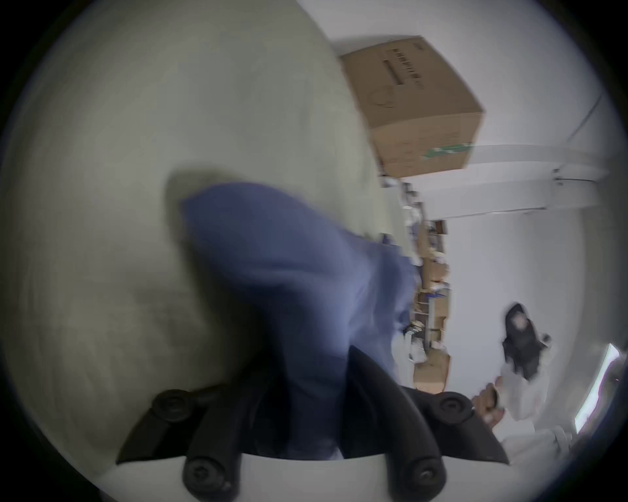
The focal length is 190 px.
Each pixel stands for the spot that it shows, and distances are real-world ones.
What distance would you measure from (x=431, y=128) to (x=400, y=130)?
0.131 meters

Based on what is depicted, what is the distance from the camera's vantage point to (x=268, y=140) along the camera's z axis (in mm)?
107

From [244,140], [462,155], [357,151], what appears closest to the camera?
[244,140]

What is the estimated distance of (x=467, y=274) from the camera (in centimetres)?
203.6

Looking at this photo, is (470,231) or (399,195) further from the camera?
(470,231)

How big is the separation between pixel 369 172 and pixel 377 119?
0.348 m

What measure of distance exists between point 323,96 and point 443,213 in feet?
8.311

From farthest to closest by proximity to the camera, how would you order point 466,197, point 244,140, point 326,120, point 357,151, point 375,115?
point 466,197, point 375,115, point 357,151, point 326,120, point 244,140

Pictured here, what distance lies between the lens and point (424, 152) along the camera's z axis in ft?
2.276

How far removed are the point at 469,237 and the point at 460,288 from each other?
0.732 meters

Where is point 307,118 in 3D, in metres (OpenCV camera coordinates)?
(-0.007, -0.139, 0.162)

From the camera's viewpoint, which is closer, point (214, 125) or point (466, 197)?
point (214, 125)

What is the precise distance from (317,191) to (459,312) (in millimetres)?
2986

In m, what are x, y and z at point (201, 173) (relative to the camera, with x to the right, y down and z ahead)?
(-0.047, -0.033, 0.065)

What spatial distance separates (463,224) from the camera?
204.0cm

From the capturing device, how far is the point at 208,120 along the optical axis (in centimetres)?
6.7

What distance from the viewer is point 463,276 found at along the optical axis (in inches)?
81.09

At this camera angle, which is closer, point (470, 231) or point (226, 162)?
point (226, 162)

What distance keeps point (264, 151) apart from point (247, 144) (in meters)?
0.014

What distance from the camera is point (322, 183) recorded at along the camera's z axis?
0.167 m

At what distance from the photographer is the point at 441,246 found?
2.219 m

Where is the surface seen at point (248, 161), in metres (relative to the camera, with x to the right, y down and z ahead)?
(-0.036, -0.050, 0.090)

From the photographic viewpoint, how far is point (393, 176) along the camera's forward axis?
0.974 metres
